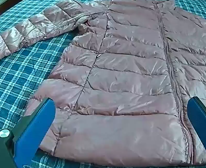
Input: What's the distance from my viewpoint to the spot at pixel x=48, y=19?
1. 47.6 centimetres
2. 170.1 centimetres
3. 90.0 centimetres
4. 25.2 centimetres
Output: 1
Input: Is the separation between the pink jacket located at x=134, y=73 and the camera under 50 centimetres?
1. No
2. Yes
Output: 2
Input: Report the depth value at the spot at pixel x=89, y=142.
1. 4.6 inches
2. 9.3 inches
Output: 2
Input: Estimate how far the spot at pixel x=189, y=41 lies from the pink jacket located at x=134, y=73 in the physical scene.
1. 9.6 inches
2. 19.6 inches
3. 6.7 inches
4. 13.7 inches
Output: 1
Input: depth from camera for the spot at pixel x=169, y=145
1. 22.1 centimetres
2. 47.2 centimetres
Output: 1
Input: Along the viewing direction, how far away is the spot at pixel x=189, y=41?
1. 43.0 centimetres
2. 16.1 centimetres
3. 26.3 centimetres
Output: 1
